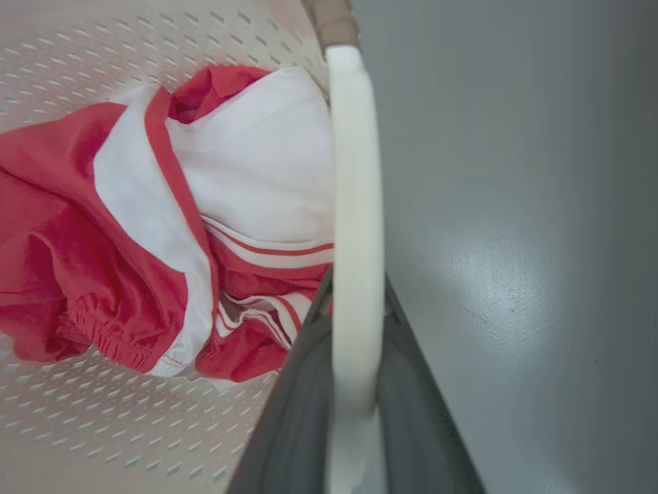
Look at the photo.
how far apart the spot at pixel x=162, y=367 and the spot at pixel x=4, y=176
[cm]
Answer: 14.4 cm
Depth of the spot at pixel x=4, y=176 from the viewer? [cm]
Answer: 19.3 cm
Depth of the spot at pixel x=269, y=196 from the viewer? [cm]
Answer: 17.2 cm
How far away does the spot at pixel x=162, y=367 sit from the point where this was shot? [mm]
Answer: 210 mm
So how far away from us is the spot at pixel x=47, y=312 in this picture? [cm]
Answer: 21.9 cm
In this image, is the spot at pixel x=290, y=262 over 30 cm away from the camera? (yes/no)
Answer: no
